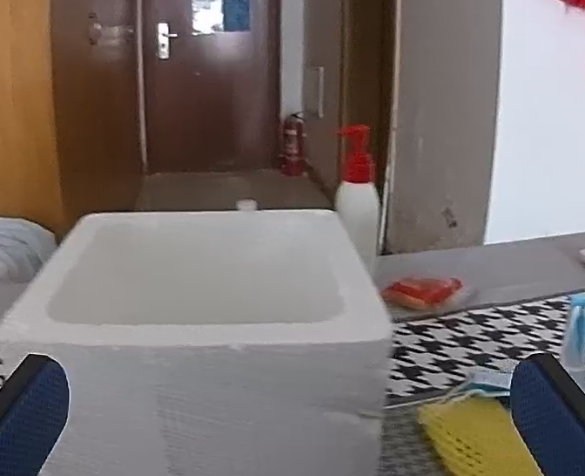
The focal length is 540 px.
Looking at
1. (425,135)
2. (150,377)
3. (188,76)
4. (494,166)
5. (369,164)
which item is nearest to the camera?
(150,377)

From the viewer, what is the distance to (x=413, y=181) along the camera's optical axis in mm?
2142

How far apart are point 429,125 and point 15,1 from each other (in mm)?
1483

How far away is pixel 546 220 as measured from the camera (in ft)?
5.361

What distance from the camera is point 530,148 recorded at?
1531 mm

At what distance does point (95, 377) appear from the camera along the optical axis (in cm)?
21.8

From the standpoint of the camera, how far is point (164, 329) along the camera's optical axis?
226mm

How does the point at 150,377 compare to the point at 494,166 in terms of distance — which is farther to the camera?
the point at 494,166

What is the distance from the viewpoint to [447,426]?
371mm

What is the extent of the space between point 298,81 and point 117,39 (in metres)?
1.713

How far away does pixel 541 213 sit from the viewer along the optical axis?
1.622 metres

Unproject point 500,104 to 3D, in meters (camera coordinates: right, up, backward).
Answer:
(0.613, 0.386, -1.460)

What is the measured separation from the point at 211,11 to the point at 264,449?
382.9 cm

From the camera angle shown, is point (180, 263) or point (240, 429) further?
point (180, 263)

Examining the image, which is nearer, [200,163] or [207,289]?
[207,289]

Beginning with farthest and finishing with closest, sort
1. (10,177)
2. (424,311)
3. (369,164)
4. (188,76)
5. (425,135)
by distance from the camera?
(188,76) → (425,135) → (10,177) → (424,311) → (369,164)

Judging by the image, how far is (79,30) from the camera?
1.621 m

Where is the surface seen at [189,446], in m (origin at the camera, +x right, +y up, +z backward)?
(-0.048, -0.098, -0.236)

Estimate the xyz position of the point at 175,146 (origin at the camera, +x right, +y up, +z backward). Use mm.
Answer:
(-875, 673, -3899)

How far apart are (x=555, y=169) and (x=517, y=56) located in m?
0.398

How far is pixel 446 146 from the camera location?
182.4 centimetres

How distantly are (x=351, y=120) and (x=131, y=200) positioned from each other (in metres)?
1.349

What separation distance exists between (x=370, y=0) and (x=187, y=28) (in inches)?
59.81
